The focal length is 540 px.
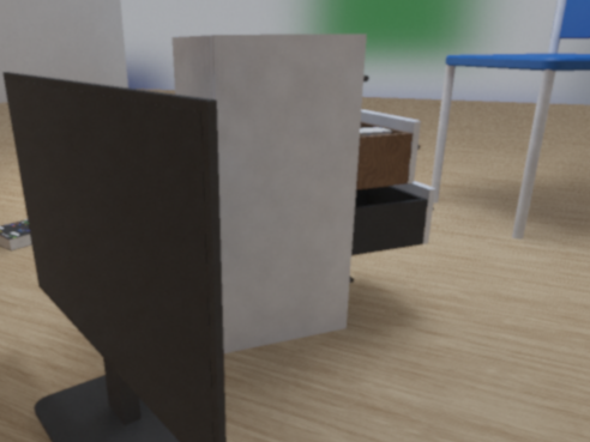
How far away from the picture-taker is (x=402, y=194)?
109.5 centimetres

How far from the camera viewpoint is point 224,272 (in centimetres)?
87.3

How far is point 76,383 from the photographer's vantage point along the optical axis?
813 mm

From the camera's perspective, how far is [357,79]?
880 millimetres

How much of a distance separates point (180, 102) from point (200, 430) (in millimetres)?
303

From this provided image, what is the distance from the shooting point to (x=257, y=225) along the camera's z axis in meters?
0.874

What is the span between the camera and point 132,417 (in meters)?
0.715

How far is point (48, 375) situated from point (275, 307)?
393 mm

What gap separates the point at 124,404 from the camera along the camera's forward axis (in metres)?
0.701

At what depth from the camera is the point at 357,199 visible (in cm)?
120.0

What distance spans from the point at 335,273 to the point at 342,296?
0.051 m

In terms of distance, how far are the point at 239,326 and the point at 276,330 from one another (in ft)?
0.241

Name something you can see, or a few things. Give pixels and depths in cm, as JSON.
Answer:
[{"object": "monitor", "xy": [127, 268], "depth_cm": 55.9}]

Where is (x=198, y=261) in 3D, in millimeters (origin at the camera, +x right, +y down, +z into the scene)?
(-79, 34, 436)

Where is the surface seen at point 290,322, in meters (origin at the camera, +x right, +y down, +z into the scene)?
(-0.008, 0.183, 0.960)
